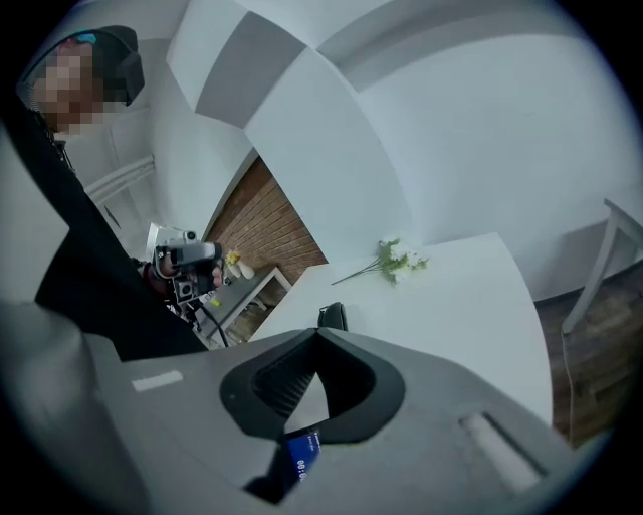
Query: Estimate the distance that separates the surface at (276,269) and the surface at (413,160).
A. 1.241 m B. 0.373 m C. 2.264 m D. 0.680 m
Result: A
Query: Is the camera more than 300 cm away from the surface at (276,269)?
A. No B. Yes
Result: A
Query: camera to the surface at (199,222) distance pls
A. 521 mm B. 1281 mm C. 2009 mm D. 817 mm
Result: B
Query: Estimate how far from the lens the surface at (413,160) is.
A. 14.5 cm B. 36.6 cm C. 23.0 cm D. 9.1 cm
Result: B
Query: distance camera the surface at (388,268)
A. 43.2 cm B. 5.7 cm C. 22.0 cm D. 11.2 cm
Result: A
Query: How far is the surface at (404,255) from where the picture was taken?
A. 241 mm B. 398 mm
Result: B
